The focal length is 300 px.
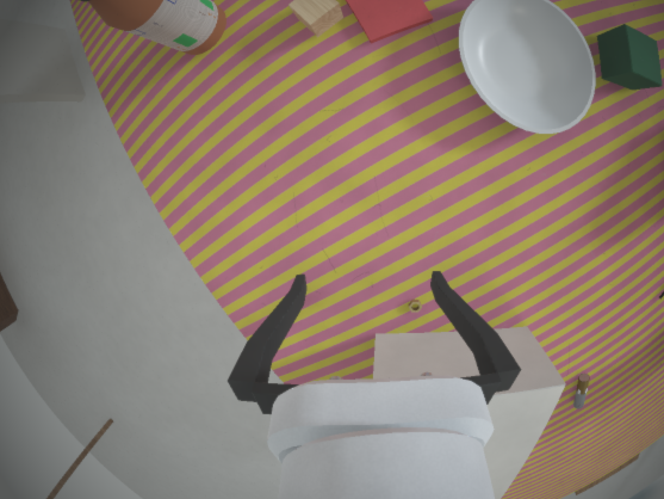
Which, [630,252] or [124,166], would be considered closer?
[630,252]

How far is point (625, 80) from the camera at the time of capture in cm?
13.0

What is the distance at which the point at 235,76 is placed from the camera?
0.204 metres

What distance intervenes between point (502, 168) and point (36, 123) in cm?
198.6

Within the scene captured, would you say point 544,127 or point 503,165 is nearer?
point 544,127

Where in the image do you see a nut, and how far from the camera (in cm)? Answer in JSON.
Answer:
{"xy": [415, 302], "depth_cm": 23.3}

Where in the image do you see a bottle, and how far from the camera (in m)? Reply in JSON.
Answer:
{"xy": [151, 6], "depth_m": 0.115}

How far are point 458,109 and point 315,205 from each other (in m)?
0.129

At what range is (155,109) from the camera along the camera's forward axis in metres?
0.221

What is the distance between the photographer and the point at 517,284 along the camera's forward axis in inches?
8.63

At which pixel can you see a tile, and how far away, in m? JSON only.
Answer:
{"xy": [386, 5], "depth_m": 0.164}

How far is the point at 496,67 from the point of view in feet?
0.548

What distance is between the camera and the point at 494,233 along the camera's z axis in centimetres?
21.0

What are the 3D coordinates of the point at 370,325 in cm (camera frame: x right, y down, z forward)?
(3.3, 6.5, 25.2)

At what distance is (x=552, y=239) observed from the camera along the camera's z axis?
20.2cm

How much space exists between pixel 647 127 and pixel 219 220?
405 millimetres

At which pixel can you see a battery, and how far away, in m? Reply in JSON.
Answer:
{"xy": [581, 390], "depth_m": 0.229}

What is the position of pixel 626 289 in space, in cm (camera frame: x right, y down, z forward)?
(29.8, 3.9, 19.8)

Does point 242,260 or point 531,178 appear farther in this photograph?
point 242,260

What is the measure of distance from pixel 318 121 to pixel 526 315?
240 mm

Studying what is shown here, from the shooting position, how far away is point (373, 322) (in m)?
0.251

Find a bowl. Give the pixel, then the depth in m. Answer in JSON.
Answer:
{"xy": [527, 60], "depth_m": 0.159}

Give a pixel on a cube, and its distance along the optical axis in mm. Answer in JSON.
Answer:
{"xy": [316, 10], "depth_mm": 158}
